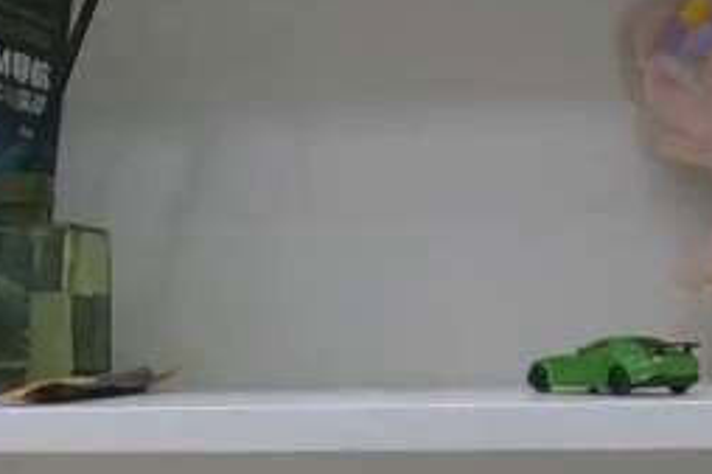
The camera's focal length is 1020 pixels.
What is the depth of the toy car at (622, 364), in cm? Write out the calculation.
Actual size ≈ 7.6 cm
Edge pixels: (531, 364), (699, 364)
Apparent size = 699 − 531 = 168 px
Distance = focal length × actual size ÷ apparent size = 1020 × 7.6 ÷ 168 = 46.1 cm
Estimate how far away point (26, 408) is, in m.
0.449
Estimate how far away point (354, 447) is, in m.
0.422
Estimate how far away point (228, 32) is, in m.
0.668
